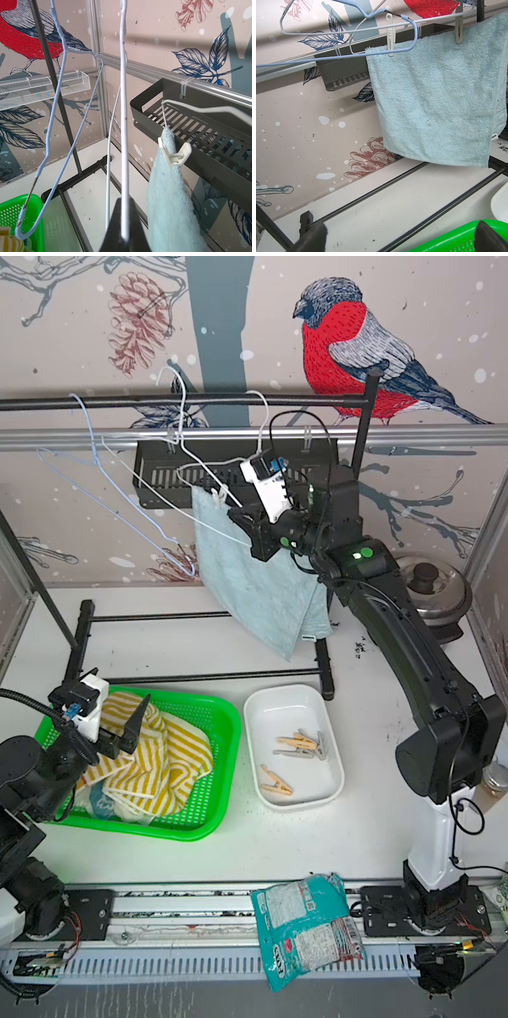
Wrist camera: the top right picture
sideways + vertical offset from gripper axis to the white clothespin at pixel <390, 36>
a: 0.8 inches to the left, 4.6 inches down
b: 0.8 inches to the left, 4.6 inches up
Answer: b
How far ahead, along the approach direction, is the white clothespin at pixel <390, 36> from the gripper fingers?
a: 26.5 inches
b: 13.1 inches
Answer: b
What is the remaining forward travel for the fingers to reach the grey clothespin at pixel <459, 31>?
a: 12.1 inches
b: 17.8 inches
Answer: a
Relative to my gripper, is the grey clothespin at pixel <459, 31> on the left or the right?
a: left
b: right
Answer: b
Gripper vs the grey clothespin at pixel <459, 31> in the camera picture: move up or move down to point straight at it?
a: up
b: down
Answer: a
